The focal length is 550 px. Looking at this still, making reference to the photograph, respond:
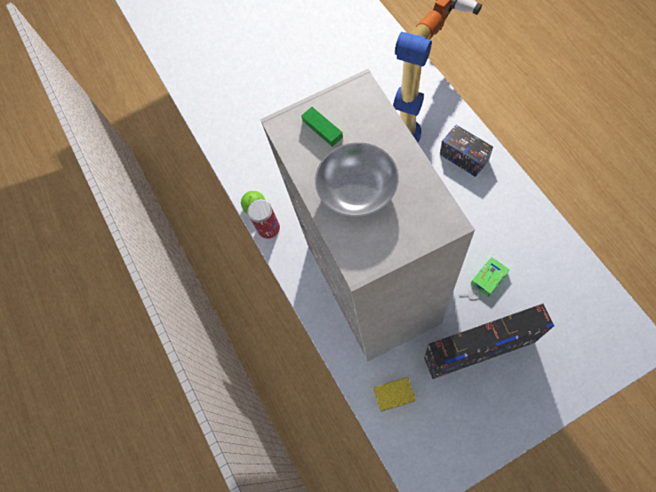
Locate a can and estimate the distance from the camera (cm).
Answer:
(264, 218), 145.3 cm

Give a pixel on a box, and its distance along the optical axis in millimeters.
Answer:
[490, 276], 1427 millimeters

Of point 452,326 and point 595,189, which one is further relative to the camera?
point 595,189

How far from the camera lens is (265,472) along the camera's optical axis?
1.520 meters

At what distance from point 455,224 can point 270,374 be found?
4.804 feet

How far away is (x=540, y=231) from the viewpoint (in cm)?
148.7

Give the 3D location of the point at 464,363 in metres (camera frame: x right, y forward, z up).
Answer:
(0.321, 1.299, -0.277)

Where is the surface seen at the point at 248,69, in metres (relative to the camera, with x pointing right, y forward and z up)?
(-0.256, 1.794, 0.568)

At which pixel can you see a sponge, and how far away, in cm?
(394,393), 134.4 cm

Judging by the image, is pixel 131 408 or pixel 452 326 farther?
pixel 131 408

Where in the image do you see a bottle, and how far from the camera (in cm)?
(457, 0), 156.0 cm

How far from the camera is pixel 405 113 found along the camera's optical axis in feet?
4.910

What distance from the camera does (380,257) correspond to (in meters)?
0.862

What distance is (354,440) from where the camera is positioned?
80.32 inches

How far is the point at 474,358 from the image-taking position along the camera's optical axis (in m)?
1.269

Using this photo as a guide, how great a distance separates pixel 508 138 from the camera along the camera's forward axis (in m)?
2.439

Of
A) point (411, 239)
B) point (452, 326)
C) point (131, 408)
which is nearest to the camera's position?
point (411, 239)

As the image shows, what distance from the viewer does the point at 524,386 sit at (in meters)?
1.344

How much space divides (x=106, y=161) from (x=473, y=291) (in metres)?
1.250

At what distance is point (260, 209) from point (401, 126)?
2.002 feet

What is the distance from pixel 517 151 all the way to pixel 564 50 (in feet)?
1.937
